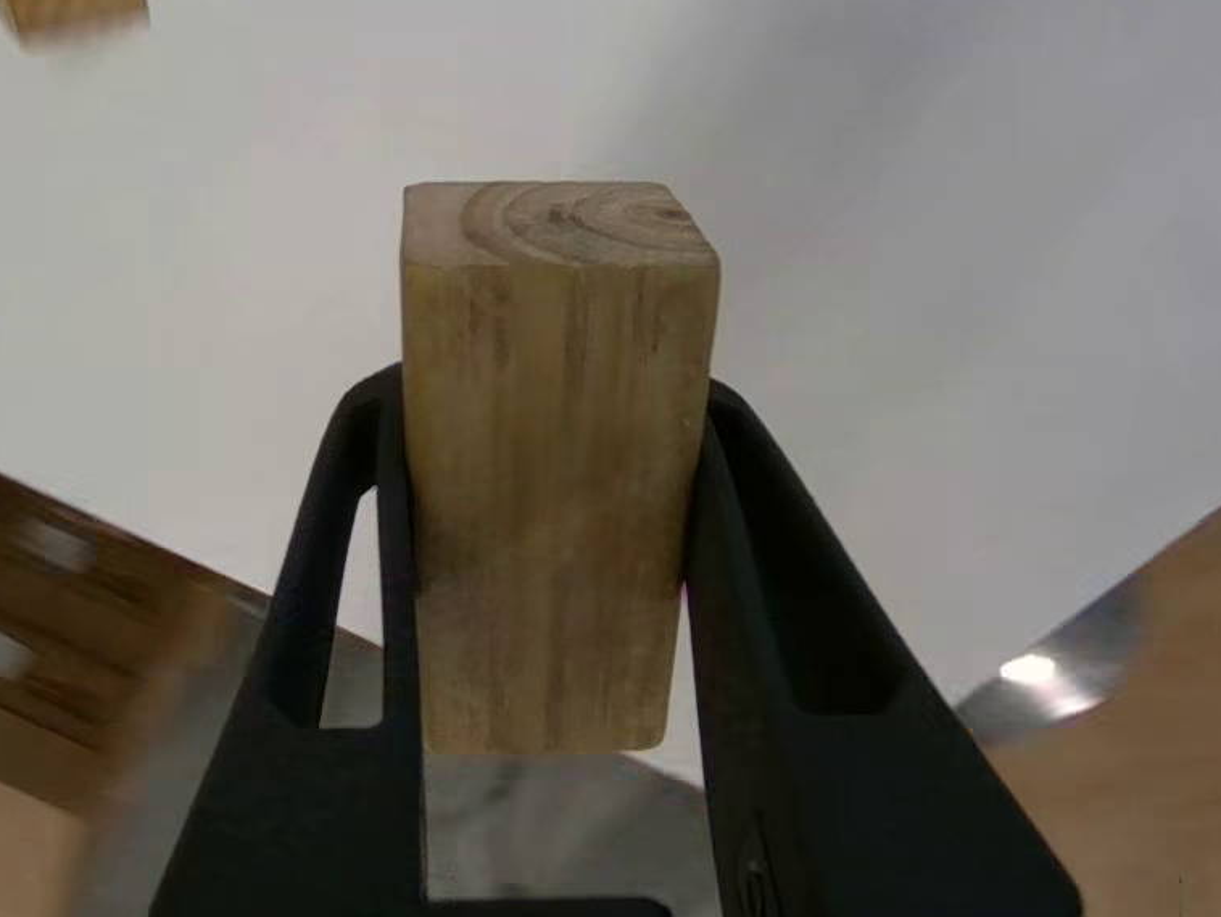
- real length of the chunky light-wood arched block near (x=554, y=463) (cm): 6.6
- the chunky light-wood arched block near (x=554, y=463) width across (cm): 2.9
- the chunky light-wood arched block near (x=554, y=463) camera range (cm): 10.4
